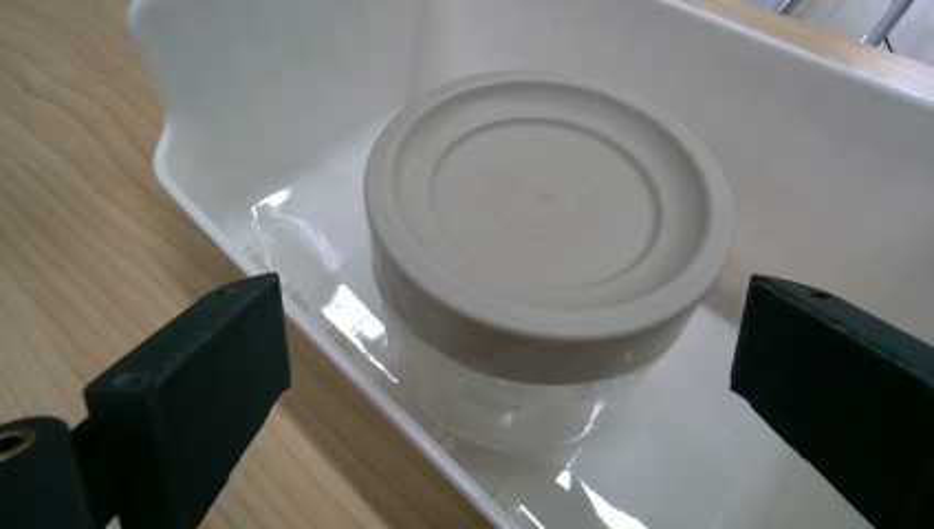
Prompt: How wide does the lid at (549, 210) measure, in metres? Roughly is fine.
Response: 0.08 metres

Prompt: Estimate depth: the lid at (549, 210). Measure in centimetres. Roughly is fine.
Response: 11 centimetres

